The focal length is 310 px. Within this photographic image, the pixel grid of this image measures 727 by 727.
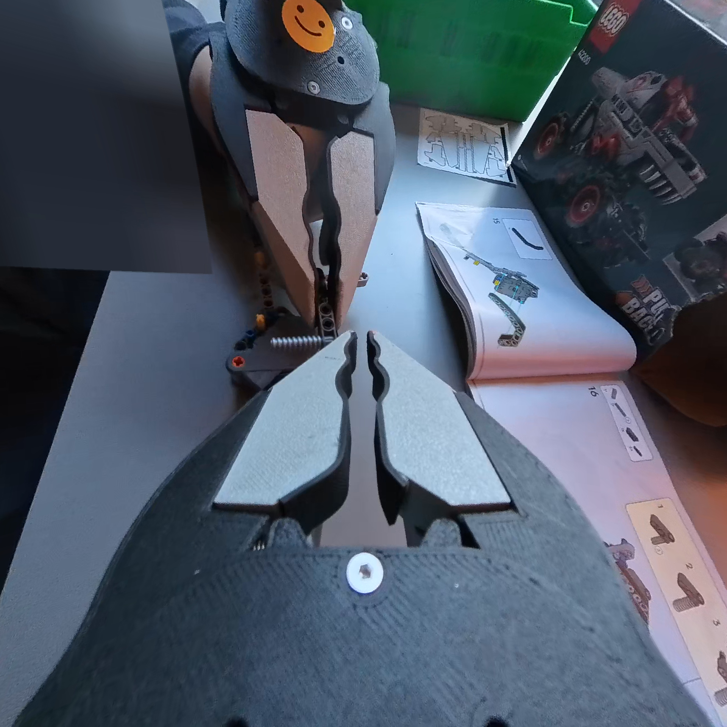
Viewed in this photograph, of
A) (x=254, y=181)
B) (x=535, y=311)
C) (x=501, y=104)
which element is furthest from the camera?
(x=501, y=104)

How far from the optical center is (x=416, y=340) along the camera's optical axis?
0.738ft

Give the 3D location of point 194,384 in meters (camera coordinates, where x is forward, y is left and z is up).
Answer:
(0.186, 0.103, -0.013)

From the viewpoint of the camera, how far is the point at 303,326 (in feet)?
0.577

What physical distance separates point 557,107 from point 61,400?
478 mm

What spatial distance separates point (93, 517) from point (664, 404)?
374mm

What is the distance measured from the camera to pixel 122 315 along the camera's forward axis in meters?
0.199

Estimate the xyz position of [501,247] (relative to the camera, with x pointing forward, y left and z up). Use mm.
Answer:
(282, -128, 107)

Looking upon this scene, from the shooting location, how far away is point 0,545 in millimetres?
194

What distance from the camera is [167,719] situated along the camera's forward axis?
0.120ft

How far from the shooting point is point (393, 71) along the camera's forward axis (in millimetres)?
337

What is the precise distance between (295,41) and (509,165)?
29.3 centimetres

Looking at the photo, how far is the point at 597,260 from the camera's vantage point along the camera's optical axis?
260 millimetres

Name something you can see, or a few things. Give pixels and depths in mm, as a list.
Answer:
- sticker sheet (464, 149): 347 mm
- open instruction booklet (551, 334): 212 mm
- dark assembly (251, 364): 162 mm
- beam (327, 320): 160 mm
- green bin (472, 51): 322 mm
- worm gear (297, 342): 157 mm

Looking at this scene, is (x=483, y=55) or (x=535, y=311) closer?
(x=535, y=311)

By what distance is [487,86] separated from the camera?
0.353 m

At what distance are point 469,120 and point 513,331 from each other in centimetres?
32.9

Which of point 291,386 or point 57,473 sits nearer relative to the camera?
point 291,386
